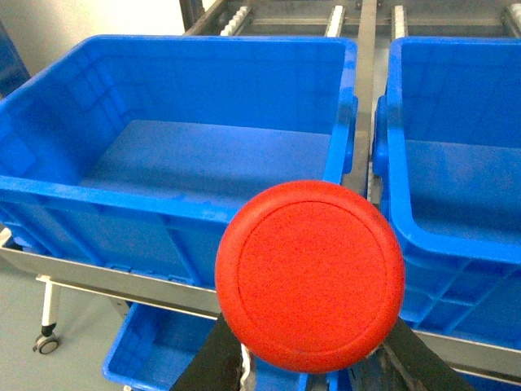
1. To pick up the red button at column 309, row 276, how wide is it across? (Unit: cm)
3.6
